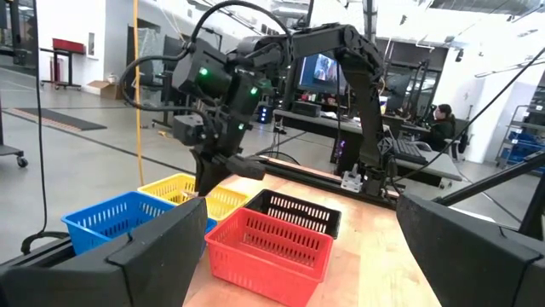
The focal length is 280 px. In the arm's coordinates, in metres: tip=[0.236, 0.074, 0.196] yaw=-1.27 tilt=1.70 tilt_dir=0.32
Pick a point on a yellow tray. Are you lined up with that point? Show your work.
Yellow tray: pixel (169, 188)
Spot straight below the gripper: below the picture
Gap right in the picture: about -0.174 m
Gap up in the picture: about 0.369 m
Picture right, in the arm's axes = (cos(yaw), sin(yaw)) = (cos(-1.27), sin(-1.27)) = (0.296, -0.955)
Picture up, in the arm's axes = (-sin(yaw), cos(yaw)) = (0.955, 0.296)
Move = gap right * picture right + gap up * picture up = -0.174 * (0.296, -0.955) + 0.369 * (0.955, 0.296) = (0.301, 0.275) m
Goal = tip + move = (0.236, 0.074) + (0.301, 0.275) = (0.537, 0.349) m
Distance to move = sqrt(0.301^2 + 0.275^2) = 0.408 m
Lined up (within 0.02 m)? 0.408 >= 0.02, so no
